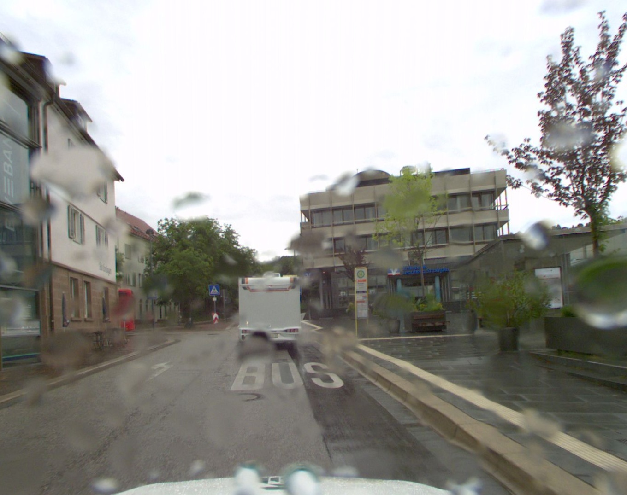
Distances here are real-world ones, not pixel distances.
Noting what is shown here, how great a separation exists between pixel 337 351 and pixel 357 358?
311 centimetres

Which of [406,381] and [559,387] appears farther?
[406,381]

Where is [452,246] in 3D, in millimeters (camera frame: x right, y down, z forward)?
(14638, 90, 50080)

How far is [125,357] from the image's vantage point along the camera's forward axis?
44.8 feet

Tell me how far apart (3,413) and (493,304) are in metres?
10.2

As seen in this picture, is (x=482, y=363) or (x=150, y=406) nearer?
(x=150, y=406)

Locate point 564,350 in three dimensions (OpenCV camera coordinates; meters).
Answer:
(5.11, 2.13, 9.51)

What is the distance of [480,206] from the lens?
2211 inches

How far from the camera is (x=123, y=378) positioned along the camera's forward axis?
9457 millimetres

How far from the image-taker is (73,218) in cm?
1708

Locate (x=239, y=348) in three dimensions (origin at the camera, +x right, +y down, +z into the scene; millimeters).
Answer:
(-2807, 3744, 16266)

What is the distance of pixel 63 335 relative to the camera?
47.1ft

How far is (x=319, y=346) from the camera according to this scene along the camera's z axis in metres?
16.8

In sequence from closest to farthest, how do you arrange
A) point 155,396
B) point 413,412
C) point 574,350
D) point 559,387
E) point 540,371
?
point 413,412 < point 559,387 < point 155,396 < point 540,371 < point 574,350

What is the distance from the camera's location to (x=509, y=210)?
4963 centimetres

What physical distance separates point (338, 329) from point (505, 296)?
1624 centimetres

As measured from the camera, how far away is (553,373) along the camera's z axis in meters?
8.05

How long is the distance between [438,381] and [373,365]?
8.16ft

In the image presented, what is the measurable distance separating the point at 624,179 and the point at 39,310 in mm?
15482

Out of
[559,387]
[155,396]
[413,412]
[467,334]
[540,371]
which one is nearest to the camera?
[413,412]

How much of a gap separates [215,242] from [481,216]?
2852 centimetres

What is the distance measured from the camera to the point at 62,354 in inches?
553
